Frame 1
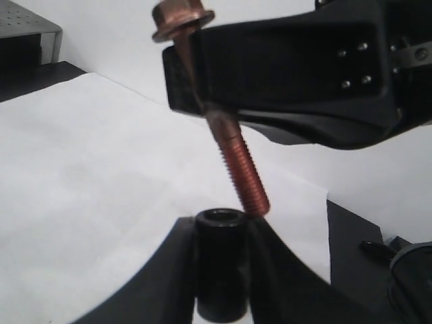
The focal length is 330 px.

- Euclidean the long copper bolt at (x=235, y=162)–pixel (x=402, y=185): 54 cm
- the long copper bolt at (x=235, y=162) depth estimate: 12 cm
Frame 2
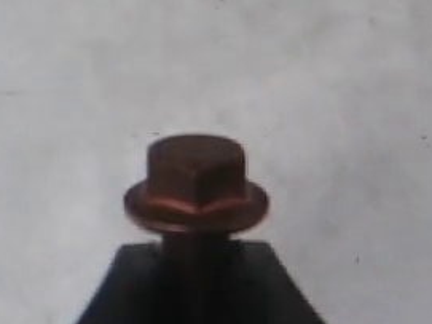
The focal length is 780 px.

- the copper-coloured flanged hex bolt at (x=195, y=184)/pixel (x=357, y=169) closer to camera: the copper-coloured flanged hex bolt at (x=195, y=184)
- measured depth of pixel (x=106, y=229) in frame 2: 26 cm
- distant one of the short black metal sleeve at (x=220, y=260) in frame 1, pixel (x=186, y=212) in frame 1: pixel (x=186, y=212) in frame 1
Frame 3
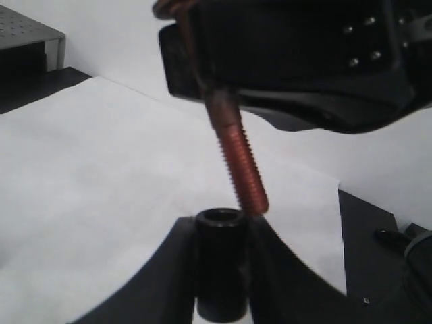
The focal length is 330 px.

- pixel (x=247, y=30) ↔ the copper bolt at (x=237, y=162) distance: 4 cm
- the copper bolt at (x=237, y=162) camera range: 11 cm
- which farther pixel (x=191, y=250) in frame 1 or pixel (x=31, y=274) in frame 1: pixel (x=31, y=274) in frame 1
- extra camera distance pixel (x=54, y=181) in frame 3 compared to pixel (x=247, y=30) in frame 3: 32 cm
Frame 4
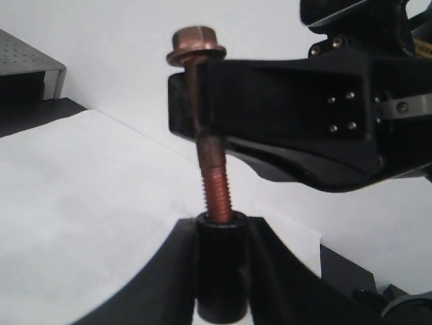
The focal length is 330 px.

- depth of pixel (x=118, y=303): 7 cm
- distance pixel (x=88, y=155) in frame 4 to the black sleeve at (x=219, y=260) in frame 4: 51 cm
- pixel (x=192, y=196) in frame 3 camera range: 50 cm
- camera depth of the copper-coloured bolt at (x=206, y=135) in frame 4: 11 cm
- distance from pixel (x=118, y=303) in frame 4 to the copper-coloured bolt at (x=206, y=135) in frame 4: 6 cm
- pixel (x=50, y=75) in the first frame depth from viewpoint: 62 cm
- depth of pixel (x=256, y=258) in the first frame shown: 9 cm
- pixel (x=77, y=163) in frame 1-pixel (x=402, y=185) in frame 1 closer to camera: pixel (x=77, y=163) in frame 1
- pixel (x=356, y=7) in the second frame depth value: 28 cm
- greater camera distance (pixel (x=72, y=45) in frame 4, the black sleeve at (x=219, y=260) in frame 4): pixel (x=72, y=45) in frame 4
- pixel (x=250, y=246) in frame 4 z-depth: 10 cm
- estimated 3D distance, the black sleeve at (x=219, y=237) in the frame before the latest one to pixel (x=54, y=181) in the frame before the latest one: 39 cm
